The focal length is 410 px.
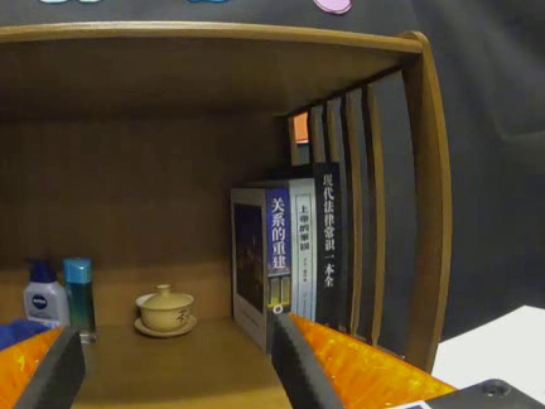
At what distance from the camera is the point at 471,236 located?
1209mm

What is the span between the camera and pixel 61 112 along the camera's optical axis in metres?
0.500

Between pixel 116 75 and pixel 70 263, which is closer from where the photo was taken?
pixel 116 75

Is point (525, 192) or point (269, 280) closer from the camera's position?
point (269, 280)

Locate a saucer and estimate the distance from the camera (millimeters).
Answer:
(165, 331), 555 millimeters

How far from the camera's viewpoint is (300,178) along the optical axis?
1.809 feet

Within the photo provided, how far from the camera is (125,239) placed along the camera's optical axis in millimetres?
610

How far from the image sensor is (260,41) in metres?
0.316

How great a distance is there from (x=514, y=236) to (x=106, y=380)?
3.850 ft

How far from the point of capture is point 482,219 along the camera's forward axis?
3.890 feet

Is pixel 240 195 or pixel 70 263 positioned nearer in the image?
pixel 70 263

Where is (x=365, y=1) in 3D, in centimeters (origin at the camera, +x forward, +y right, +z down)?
(120.6, 35.0, -74.7)

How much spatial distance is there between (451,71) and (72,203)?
125.1cm

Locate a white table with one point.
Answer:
(540, 352)

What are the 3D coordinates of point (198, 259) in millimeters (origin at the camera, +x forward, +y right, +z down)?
(655, -115, 103)

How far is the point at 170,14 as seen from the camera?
38.03 inches

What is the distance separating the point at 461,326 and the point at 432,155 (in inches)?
43.20

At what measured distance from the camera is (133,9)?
92.9cm

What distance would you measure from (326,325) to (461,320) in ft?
3.003
